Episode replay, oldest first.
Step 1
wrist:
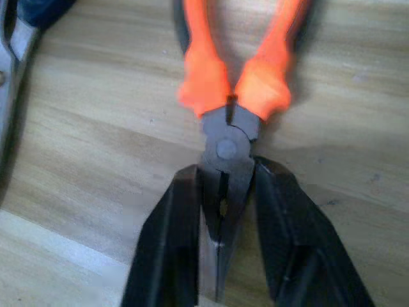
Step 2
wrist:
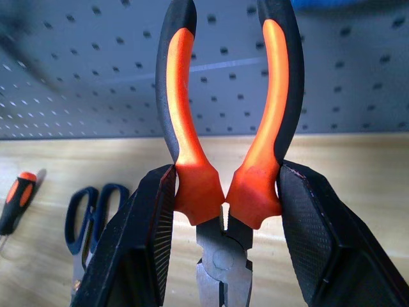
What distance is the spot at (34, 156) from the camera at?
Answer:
about 40.8 centimetres
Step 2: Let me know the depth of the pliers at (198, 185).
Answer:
about 9.2 centimetres
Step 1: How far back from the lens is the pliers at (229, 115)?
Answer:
about 9.2 centimetres
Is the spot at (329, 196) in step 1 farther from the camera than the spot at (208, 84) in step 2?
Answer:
no
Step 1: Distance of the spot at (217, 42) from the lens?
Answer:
about 11.0 centimetres
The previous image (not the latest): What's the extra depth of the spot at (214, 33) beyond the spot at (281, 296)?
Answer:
about 4.5 centimetres
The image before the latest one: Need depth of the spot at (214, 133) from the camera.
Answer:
about 9.2 centimetres
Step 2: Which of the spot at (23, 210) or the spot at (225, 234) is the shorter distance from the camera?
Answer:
the spot at (225, 234)
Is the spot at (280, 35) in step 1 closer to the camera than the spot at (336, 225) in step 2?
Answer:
no
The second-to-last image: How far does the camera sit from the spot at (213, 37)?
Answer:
about 11.1 centimetres
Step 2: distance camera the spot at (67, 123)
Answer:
about 34.5 centimetres
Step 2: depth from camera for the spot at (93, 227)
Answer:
about 27.7 centimetres
